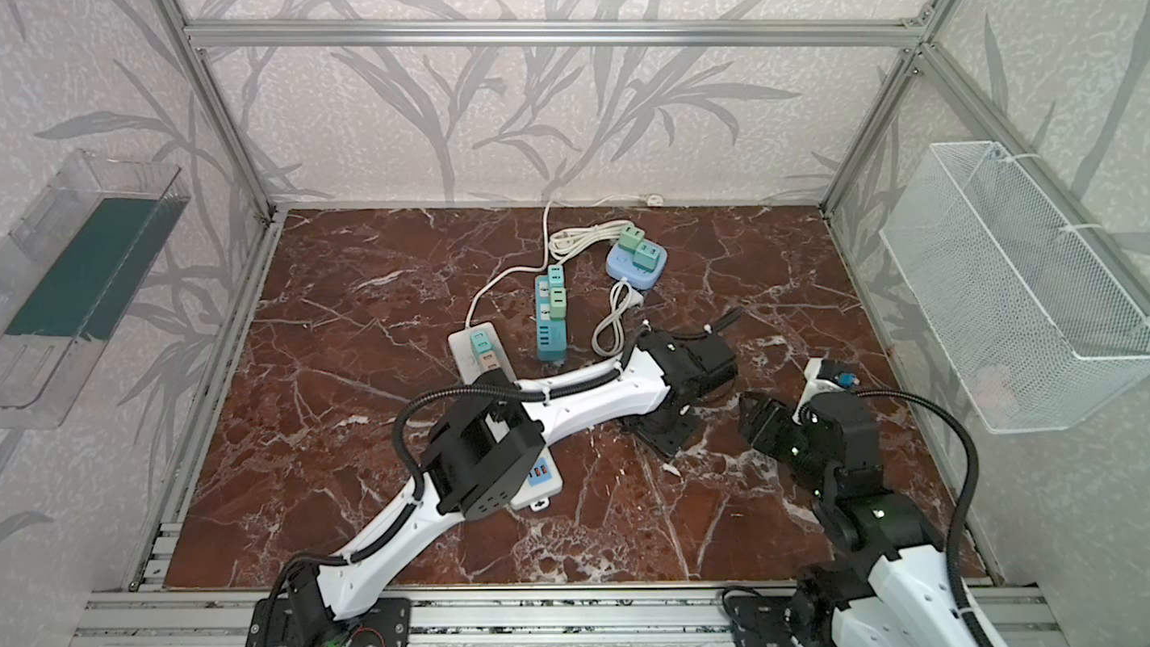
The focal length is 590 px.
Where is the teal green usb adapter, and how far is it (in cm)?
(646, 254), 107.5 cm
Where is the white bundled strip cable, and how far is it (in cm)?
(563, 241), 115.4 cm
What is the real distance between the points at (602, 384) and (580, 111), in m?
0.651
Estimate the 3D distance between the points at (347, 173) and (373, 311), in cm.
32.4
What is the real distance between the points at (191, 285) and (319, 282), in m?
0.213
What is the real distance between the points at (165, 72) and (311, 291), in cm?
43.3
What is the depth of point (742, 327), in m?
1.068
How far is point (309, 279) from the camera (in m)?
1.140
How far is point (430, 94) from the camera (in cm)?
109.0
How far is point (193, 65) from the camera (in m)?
0.987
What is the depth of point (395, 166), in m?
1.221
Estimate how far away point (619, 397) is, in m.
0.626
